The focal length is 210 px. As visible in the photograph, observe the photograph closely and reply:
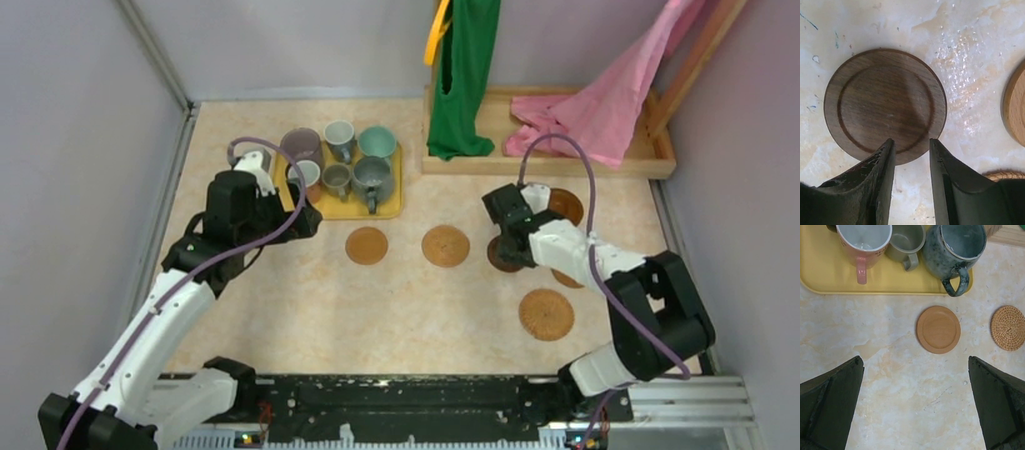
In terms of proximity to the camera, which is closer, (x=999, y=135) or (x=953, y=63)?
(x=953, y=63)

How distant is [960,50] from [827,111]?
10.6cm

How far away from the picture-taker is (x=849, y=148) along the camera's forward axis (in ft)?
0.539

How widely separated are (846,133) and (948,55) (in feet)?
0.311

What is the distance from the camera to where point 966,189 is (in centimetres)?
6.6

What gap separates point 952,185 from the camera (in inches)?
2.90

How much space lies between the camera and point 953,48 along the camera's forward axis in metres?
0.153

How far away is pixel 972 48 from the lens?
154 mm

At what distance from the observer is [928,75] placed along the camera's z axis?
5.86 inches

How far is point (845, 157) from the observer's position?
173 millimetres

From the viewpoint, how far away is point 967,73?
159mm

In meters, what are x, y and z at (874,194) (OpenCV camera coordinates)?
(-0.014, 0.029, 0.076)

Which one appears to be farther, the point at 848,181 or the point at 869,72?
the point at 869,72

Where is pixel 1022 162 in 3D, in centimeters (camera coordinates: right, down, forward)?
(9.7, 4.5, 18.6)

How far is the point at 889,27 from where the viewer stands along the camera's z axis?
0.480 ft

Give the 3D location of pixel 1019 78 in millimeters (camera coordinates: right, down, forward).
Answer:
(79, -25, 155)

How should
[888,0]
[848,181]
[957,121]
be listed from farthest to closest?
[957,121]
[888,0]
[848,181]

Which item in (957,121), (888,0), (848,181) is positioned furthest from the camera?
(957,121)

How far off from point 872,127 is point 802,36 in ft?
0.254

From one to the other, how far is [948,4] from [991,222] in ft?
0.460

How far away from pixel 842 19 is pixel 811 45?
2.8 centimetres

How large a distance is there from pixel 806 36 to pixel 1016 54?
0.150 meters

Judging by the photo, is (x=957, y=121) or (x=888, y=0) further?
(x=957, y=121)
